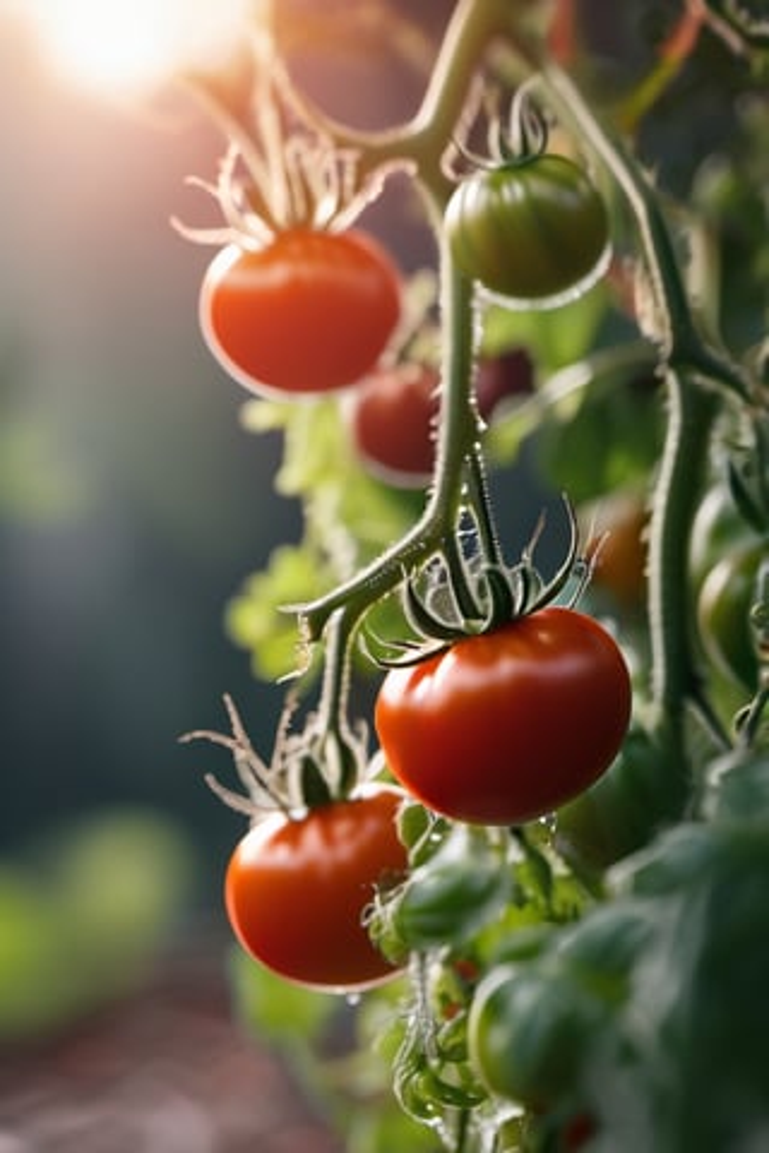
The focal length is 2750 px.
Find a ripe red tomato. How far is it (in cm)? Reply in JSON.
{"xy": [508, 719], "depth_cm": 51.0}
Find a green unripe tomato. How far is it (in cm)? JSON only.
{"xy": [529, 229], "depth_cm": 56.7}
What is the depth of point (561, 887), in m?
0.532
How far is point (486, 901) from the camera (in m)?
0.502
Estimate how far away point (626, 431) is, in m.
0.798
